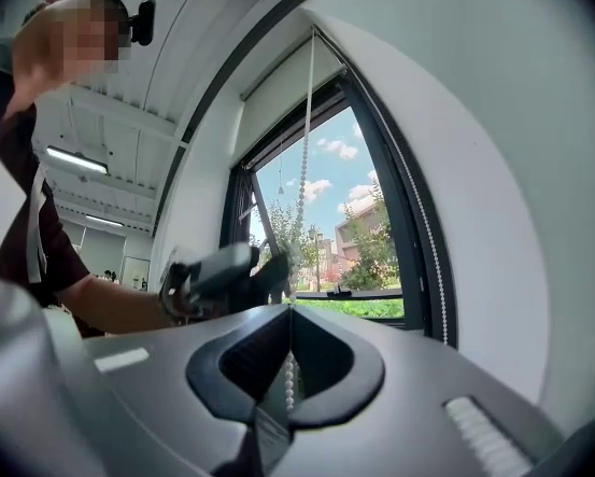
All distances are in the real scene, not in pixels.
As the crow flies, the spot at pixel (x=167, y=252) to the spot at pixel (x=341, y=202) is 71.5 cm.
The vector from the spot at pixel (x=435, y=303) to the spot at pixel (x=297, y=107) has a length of 72.9 cm.
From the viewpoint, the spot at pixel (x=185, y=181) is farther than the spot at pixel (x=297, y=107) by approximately 8.1 cm.
